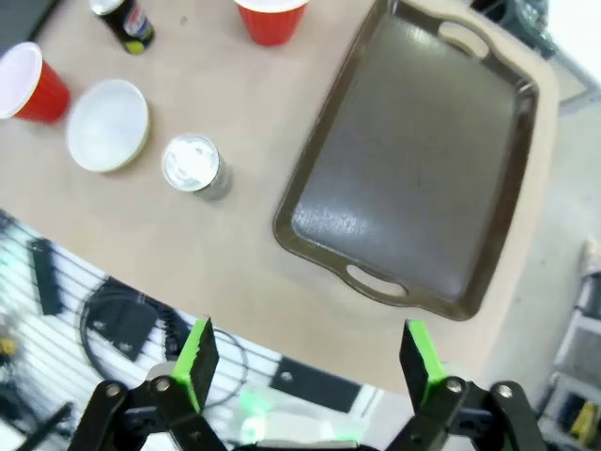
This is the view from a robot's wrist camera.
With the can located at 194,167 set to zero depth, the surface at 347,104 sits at 12.0 cm.
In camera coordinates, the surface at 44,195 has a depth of 38.3 cm.
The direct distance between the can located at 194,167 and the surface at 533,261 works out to 164.7 cm.
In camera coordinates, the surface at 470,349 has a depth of 42.6 cm.
